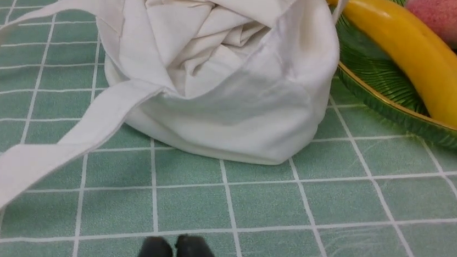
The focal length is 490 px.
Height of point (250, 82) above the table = 82 mm.
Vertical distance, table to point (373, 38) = 23 mm.
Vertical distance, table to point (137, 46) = 39 mm.
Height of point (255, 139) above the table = 33 mm.
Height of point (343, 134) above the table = 0 mm.
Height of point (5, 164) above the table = 50 mm.
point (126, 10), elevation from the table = 48 mm.
